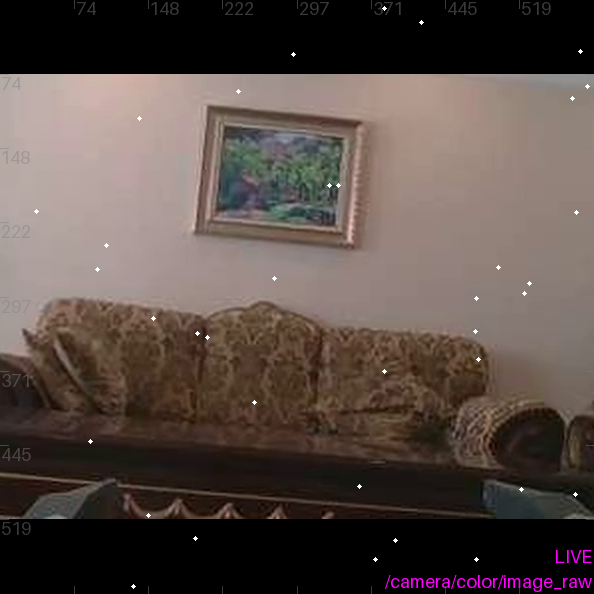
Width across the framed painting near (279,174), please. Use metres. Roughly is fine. about 0.8m
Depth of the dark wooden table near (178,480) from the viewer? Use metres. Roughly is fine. about 1.6m
